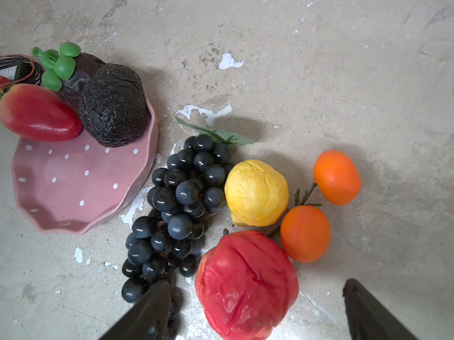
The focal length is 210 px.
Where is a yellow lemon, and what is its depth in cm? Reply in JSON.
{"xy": [255, 192], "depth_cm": 15.9}
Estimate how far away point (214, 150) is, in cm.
19.7
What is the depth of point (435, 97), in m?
0.195
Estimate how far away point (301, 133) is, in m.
0.214
